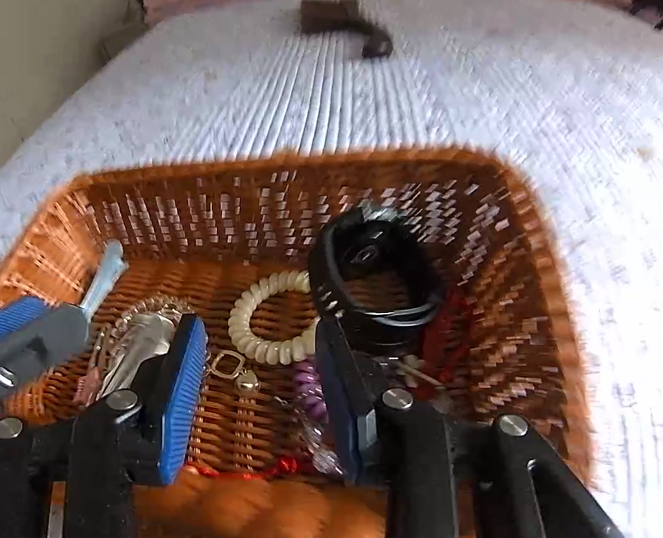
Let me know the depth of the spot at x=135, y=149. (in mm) Roughly 354 millimetres
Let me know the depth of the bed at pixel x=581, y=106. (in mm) Roughly 332 millimetres
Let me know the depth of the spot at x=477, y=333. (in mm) Roughly 181 millimetres
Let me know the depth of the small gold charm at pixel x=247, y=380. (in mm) Roughly 171 millimetres
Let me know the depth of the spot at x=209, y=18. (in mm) Roughly 694 millimetres
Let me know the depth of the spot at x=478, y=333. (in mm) Roughly 180 millimetres
